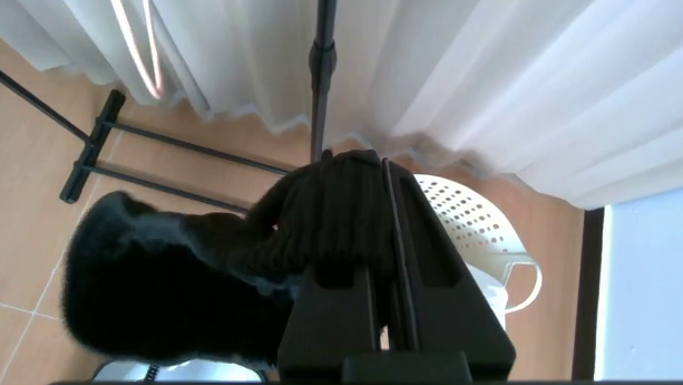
the spot at pixel (79, 76) depth from viewpoint (m): 1.3
range to the spot at pixel (25, 71) (m): 1.3
the spot at pixel (644, 344) vs the spot at pixel (591, 314) nearer: spot at pixel (644, 344)
the spot at pixel (680, 93) depth estimate (m): 0.7
the spot at pixel (378, 142) depth (m): 1.2
the spot at pixel (163, 152) z distance from camera (m): 1.2
